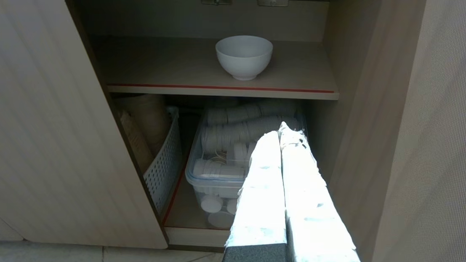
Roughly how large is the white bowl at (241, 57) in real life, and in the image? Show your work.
Real size ≈ 10.2 cm
Edge pixels: (217, 57), (270, 57)
Apparent size = 270 - 217 = 53 px
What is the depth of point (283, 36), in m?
0.726
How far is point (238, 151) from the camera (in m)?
0.697
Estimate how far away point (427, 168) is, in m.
0.261
